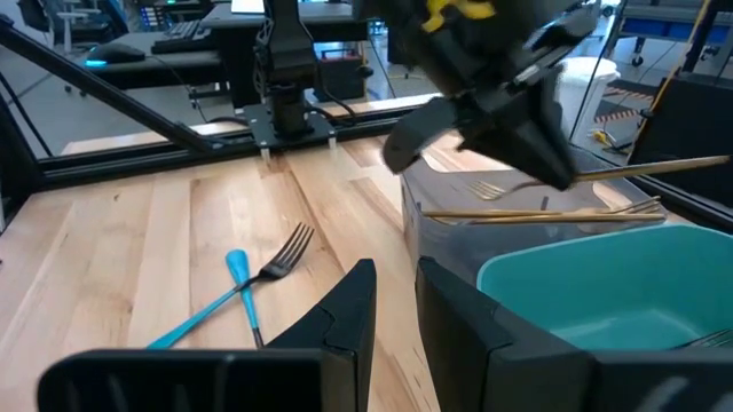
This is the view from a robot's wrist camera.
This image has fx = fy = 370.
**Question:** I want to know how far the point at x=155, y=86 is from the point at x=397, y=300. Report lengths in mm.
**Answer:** Somewhere around 897 millimeters.

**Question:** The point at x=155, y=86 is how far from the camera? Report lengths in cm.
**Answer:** Close to 92.0 centimeters.

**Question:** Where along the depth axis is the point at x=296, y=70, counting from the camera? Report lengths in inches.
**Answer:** It's 20.6 inches away.

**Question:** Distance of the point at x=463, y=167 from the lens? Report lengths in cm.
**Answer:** Somewhere near 53.7 centimeters.

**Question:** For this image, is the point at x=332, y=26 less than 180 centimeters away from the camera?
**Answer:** yes

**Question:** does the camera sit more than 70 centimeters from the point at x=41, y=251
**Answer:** no

